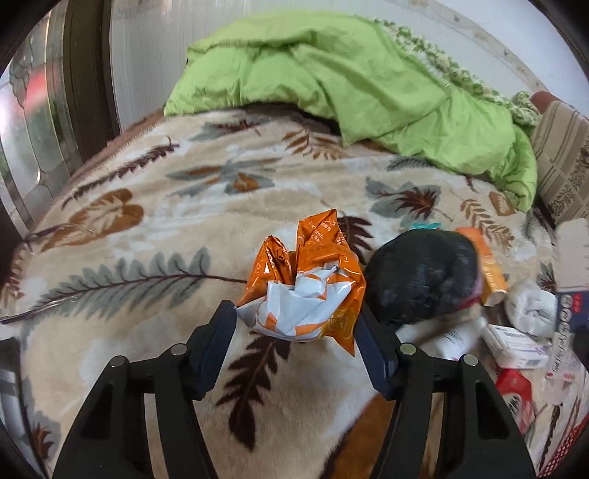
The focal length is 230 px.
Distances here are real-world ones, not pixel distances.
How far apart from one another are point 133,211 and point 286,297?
0.759 feet

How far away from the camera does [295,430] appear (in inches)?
4.02

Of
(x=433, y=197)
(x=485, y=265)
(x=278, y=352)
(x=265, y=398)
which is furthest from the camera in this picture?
(x=433, y=197)

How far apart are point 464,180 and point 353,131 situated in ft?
1.010

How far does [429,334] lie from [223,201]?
242mm

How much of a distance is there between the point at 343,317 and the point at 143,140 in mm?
487

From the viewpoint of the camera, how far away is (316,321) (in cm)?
9.4

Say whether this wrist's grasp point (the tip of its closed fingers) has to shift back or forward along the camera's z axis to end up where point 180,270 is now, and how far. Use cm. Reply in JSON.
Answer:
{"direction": "forward", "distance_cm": 4.2}

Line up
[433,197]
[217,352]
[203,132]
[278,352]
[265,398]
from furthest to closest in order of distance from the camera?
[203,132]
[433,197]
[278,352]
[265,398]
[217,352]

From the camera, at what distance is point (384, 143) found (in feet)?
1.361

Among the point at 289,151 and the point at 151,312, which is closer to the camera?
the point at 151,312

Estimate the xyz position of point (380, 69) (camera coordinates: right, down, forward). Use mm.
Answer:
(173, -353, 327)

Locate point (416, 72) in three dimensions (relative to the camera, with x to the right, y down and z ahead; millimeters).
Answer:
(285, -404, 353)

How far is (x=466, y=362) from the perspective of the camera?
0.058 meters

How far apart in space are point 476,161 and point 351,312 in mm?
579

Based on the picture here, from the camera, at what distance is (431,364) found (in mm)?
62

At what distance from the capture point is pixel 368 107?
356 mm

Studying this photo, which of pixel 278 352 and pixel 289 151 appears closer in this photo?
pixel 278 352

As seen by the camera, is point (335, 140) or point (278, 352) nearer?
point (278, 352)

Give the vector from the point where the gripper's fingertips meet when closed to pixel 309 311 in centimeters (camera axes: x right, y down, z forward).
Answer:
(0.7, -0.7, -3.7)

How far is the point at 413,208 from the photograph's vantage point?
279 millimetres

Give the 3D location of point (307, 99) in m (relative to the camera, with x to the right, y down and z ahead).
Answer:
(0.024, -0.267, 0.351)

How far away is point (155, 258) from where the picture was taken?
176mm

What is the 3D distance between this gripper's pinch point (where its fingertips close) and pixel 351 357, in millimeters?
60

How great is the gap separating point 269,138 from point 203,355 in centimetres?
37.3

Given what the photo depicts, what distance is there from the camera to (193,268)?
0.576 ft

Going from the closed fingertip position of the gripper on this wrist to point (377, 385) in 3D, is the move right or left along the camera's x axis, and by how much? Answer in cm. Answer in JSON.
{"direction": "right", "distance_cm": 3.2}
